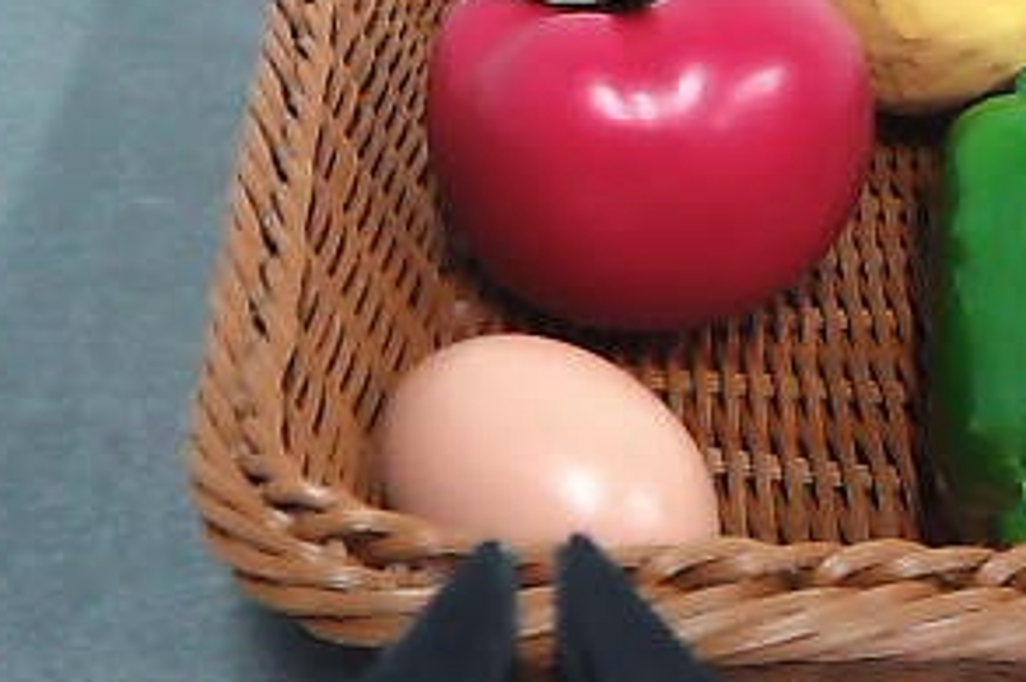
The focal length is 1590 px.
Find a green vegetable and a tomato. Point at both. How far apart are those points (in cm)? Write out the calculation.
Green vegetable: at (1006, 375), depth ≈ 27.7 cm
Tomato: at (646, 141), depth ≈ 28.2 cm
Gap across the image ≈ 7.5 cm
Depth gap = 28.2 - 27.7 = 0.5 cm
Distance = √(gap across the image² + depth gap²) = √(7.5² + 0.5²) = 7.5 cm
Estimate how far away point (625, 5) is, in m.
0.296
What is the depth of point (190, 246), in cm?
35.6
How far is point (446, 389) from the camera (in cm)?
24.6
